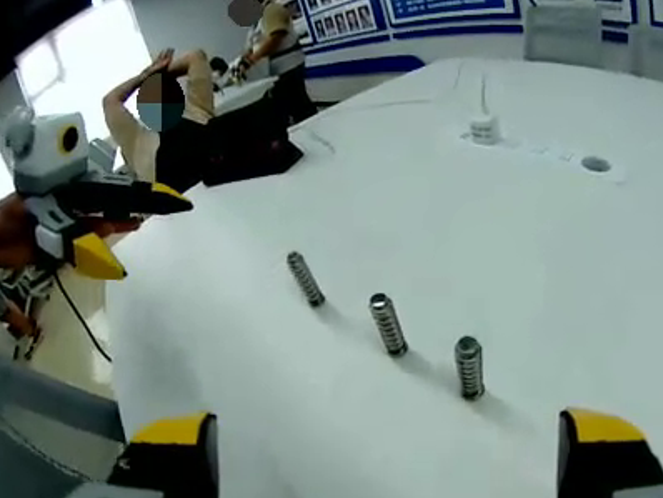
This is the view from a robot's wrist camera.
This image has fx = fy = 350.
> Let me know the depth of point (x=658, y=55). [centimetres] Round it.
47 centimetres
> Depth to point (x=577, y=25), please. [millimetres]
1179 millimetres
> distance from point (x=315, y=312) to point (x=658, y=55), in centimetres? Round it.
98 centimetres
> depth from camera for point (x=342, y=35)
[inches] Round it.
116 inches
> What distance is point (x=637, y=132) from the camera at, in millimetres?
365 millimetres
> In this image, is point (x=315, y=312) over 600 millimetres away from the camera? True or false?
false
